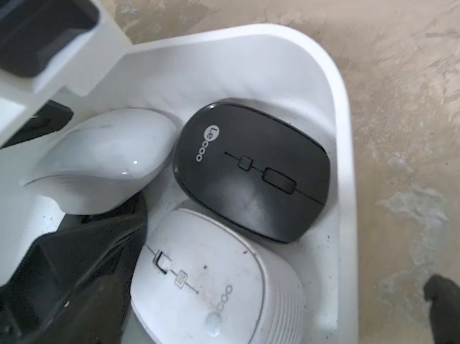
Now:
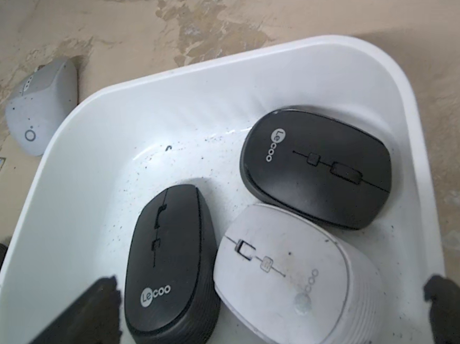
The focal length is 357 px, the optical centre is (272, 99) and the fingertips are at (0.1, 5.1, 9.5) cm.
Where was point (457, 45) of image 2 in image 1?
[398, 5]
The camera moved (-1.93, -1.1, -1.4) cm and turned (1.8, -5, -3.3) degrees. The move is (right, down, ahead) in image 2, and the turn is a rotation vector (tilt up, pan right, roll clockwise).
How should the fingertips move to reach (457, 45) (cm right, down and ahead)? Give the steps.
In image 1: (398, 5)
Lens distortion: small, but non-square pixels can throw off triangulation
Depth ≈ 24.0 cm
Right of the camera ≈ 12.4 cm
Down from the camera ≈ -3.4 cm
Offset = (right, down, depth) - fingertips = (12.4, -3.4, 24.0) - (0.1, 5.1, 9.5) = (12.3, -8.5, 14.5) cm
Would the fingertips close on that exact spot? no
